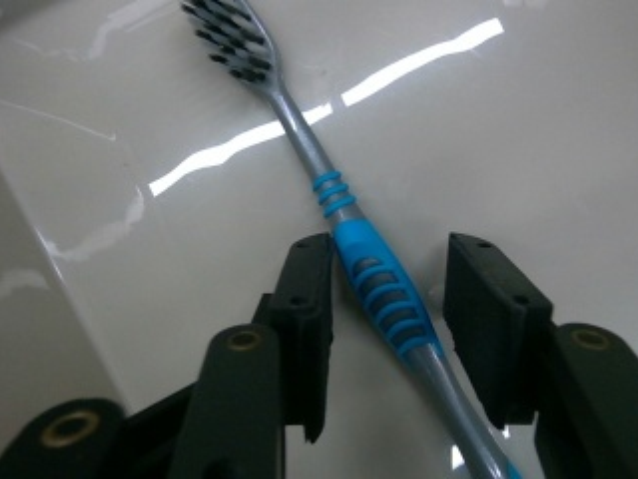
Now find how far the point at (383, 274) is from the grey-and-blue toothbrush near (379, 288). Straight-line distance, the grey-and-blue toothbrush near (379, 288) to the point at (383, 274): 0.3 centimeters.
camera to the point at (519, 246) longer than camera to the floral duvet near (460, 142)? I don't see the floral duvet anywhere in the frame.
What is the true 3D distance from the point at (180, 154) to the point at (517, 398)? Taking depth into account, the point at (180, 154) and the point at (517, 398) are 9.9 centimeters apart.
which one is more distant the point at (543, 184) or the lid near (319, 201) I can't spot any lid.
